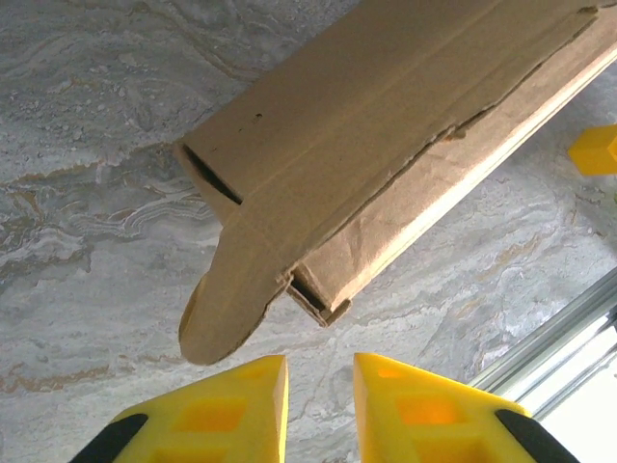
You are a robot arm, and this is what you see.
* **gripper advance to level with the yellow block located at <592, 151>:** 0.266 m
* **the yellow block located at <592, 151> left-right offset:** 0.245 m right
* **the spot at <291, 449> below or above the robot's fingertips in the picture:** below
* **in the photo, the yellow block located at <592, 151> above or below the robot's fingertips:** above
